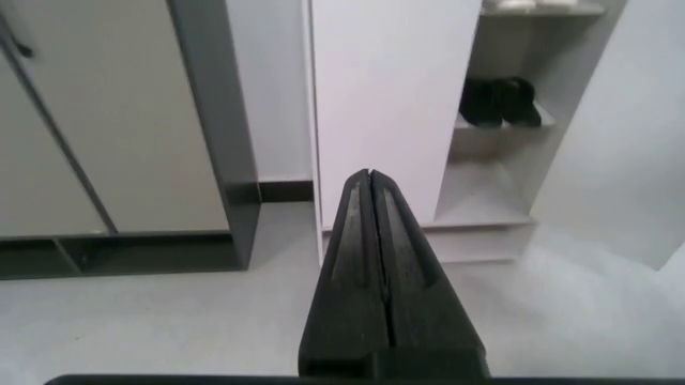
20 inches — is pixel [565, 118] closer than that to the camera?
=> no
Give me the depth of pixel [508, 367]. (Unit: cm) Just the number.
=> 64.7
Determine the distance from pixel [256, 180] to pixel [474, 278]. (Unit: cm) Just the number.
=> 58.4
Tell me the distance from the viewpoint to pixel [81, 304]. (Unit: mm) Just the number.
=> 730
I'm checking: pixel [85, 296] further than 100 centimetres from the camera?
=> no
